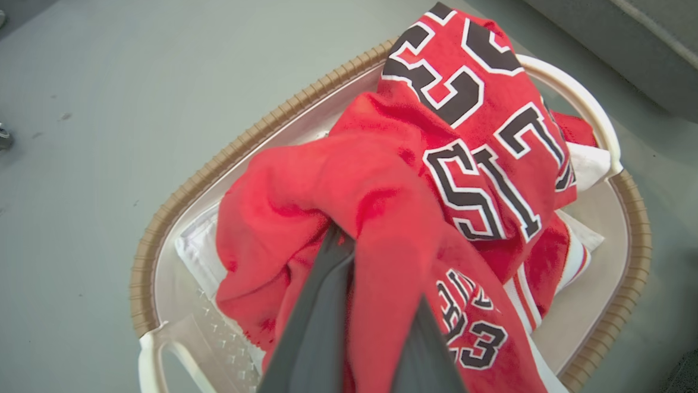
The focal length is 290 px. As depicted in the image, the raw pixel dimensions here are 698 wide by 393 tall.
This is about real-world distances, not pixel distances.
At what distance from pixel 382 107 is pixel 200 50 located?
0.328m

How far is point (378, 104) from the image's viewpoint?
176mm

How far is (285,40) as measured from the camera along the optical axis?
1.260ft

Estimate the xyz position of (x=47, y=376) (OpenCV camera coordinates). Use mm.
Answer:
(-320, 191, 290)

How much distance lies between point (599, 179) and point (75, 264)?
0.501 meters

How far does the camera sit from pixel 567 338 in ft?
0.570

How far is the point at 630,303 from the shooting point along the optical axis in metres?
0.158

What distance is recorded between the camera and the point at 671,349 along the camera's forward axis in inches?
11.77

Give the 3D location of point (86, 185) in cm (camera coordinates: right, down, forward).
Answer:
(-30.9, -1.3, 33.5)

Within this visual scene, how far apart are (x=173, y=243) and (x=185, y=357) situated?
67 mm

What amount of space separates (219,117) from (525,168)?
0.337 m

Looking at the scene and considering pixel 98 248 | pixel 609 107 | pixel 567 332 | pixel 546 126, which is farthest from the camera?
pixel 609 107

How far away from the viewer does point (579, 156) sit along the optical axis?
185mm

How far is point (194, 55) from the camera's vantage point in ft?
1.234

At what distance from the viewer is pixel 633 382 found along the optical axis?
0.293 meters

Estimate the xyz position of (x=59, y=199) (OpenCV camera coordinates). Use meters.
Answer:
(-0.340, 0.004, 0.330)

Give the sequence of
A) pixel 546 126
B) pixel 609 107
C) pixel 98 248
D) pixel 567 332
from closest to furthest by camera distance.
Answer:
pixel 546 126, pixel 567 332, pixel 98 248, pixel 609 107

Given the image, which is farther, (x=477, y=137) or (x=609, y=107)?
(x=609, y=107)

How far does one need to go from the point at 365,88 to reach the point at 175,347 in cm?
20.5

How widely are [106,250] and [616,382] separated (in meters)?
0.580

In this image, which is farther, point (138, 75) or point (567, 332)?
point (138, 75)

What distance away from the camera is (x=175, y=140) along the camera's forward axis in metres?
0.350

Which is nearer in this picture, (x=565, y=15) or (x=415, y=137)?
(x=415, y=137)
